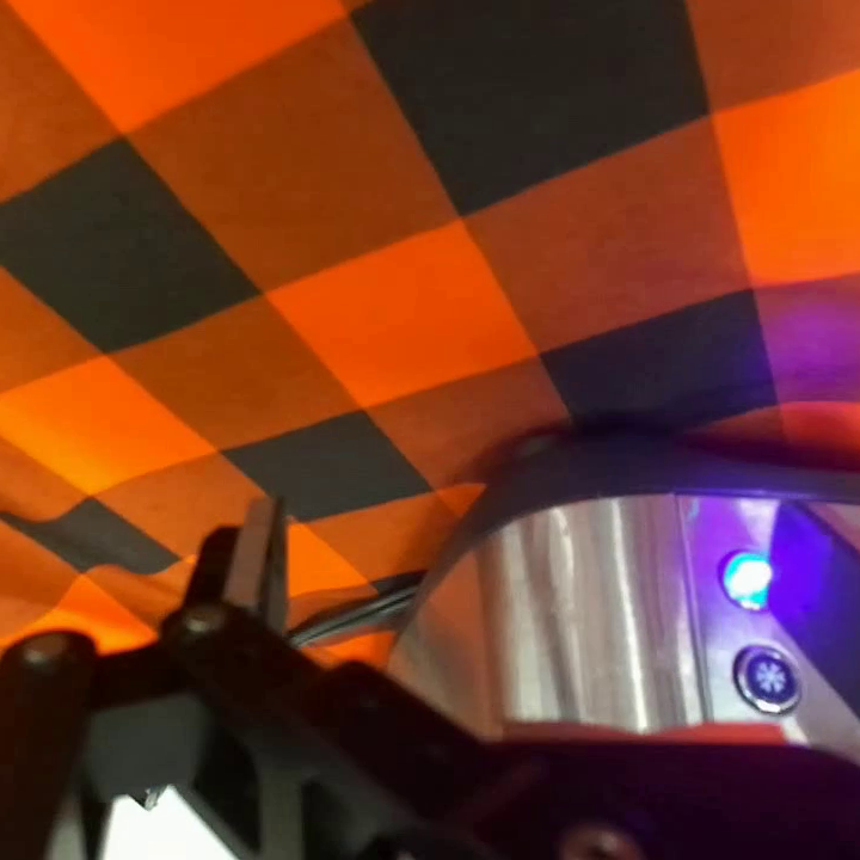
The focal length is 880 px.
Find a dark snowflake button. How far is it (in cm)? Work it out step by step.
Position in the image: (769, 677)
Edges: (768, 646), (768, 712)
Span in the image = 712 - 646 = 66 px
Real span ≈ 1.1 cm
Distance from the camera = focal length * real span / span in the image = 880 * 1.1 / 66 = 14.7 cm
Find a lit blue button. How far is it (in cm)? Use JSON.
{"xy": [747, 578], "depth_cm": 15.8}
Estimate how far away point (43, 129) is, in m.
0.130
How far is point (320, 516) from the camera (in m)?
0.223
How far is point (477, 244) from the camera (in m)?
0.144
